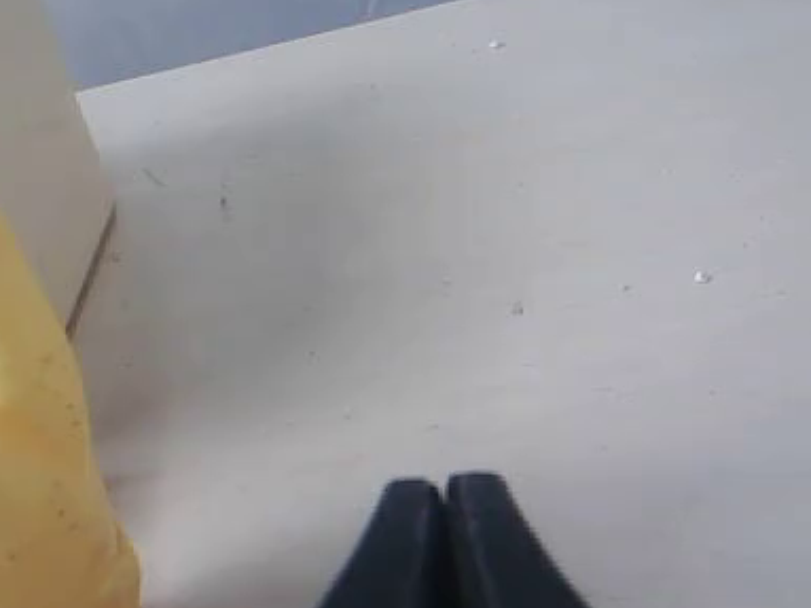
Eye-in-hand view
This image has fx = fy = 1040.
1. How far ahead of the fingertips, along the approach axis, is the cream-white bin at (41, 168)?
34.1 centimetres
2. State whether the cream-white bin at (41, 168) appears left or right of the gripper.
left
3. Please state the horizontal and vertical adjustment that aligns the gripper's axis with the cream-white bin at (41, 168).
left by 16.8 centimetres and down by 4.1 centimetres
